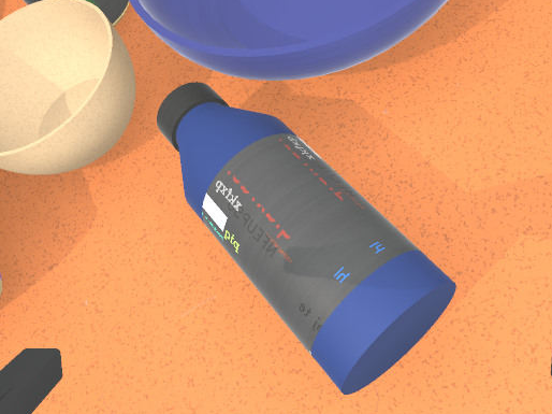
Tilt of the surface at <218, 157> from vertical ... 80 deg
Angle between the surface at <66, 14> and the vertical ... 4 deg
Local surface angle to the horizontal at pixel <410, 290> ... 25 deg
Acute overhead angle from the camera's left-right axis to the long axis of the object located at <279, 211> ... 51 deg
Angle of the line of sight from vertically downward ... 30 deg
